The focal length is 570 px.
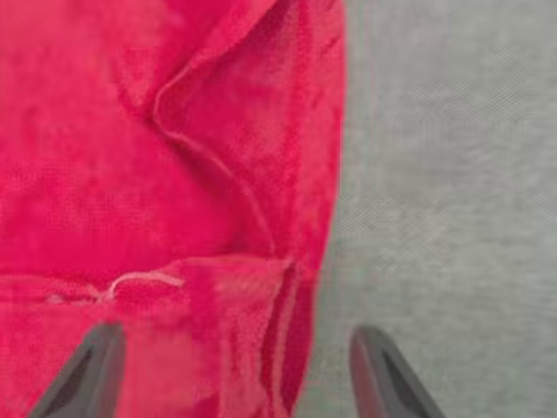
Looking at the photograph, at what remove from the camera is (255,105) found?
16.4 cm

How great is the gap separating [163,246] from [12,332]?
0.170 feet

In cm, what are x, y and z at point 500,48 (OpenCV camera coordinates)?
(6.5, -4.7, 17.7)

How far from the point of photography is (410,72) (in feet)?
0.580

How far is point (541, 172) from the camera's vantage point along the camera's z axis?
0.167 metres

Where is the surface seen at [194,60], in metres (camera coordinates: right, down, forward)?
(-0.023, -0.041, 0.159)

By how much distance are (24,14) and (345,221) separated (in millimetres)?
113

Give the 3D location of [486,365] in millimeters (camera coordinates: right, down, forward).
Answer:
(56, 42, 158)

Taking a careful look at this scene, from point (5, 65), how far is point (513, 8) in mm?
154

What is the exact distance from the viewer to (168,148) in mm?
162

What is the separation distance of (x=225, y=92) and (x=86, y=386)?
0.100 m

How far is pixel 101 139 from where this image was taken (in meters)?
0.164

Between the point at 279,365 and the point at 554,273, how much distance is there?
7.9cm

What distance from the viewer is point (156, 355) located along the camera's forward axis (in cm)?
14.9

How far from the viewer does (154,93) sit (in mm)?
160

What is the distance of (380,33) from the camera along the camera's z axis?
180 mm

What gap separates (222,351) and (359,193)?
0.062 meters

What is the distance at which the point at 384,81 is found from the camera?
17.6 centimetres
